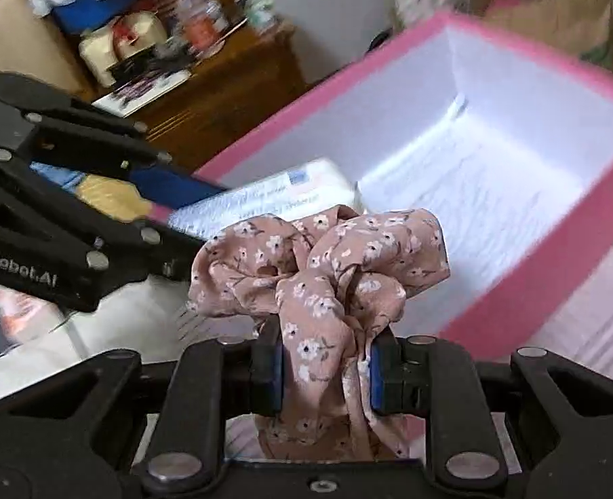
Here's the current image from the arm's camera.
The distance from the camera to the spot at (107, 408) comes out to 78 mm.
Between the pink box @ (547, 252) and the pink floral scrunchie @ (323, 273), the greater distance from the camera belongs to the pink box.
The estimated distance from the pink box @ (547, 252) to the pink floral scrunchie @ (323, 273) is 153 mm.
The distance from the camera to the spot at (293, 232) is 151 mm.
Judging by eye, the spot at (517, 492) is 59 mm from the camera.
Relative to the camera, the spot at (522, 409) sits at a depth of 88 mm.
